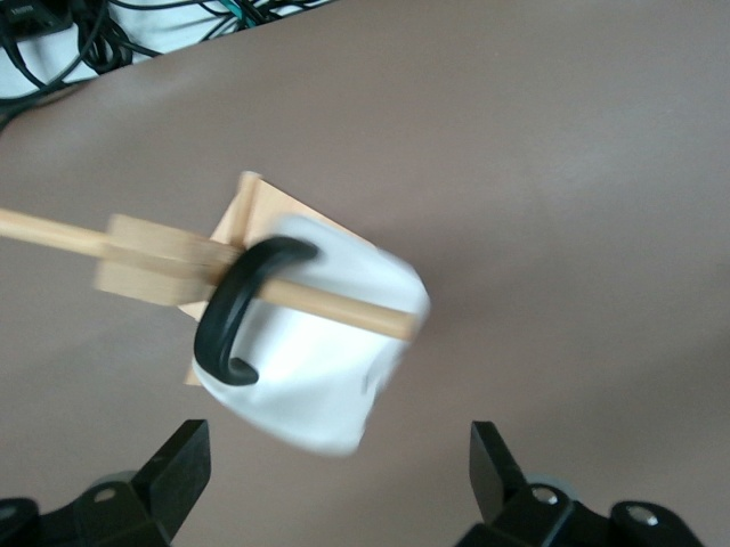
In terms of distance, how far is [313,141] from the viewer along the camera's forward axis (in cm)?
48.1

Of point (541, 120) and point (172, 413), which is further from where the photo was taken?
point (541, 120)

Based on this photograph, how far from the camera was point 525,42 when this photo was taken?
1.637 feet

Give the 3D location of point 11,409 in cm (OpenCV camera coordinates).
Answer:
(-37.1, 13.7, 45.6)

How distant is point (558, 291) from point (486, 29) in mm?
308

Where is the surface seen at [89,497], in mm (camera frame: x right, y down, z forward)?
(-66, 52, 103)

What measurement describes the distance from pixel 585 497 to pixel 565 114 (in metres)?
0.436

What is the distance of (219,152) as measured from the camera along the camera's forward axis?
473 mm

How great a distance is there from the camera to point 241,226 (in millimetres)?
461

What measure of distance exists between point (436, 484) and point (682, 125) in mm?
500

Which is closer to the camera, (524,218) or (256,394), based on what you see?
(256,394)

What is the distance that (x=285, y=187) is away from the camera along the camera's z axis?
0.478 metres

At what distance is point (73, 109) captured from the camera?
463mm

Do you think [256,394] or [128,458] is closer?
[256,394]

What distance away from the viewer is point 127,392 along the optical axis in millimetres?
464

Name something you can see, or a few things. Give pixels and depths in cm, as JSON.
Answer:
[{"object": "rack peg", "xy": [342, 302], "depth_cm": 15.6}, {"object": "cup", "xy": [325, 353], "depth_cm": 18.9}]

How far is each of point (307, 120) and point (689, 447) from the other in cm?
57.3

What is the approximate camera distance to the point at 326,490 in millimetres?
477
